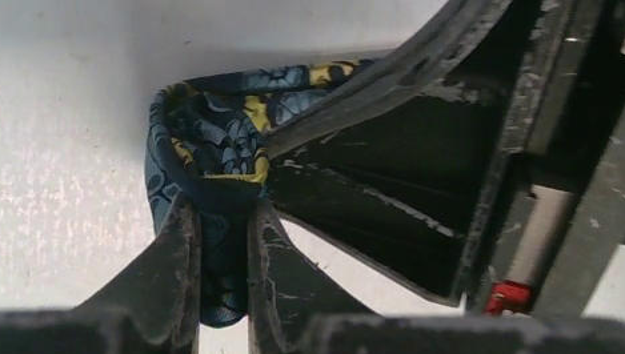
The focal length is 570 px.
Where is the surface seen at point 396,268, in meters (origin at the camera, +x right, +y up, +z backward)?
(0.023, -0.026, -0.170)

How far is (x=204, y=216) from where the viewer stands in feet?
0.407

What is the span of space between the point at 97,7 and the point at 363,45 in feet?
0.356

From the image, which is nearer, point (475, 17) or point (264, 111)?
point (475, 17)

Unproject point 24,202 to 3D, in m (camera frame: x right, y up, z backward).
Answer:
(-0.100, -0.009, -0.190)

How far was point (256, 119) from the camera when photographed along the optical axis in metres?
0.188

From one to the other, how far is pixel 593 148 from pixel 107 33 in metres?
0.144

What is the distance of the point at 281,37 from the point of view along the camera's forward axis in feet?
0.710

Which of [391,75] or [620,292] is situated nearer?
[391,75]

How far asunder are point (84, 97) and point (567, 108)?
0.473ft

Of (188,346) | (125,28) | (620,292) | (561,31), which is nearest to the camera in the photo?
(188,346)

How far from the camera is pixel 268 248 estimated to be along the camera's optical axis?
0.105 meters

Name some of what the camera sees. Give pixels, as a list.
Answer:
- navy tie (204, 152)

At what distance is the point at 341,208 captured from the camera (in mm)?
172

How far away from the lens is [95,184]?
0.201 metres

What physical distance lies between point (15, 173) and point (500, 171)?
15.1 cm

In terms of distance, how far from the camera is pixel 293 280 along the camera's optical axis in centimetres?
9.0

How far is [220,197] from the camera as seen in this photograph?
127 millimetres
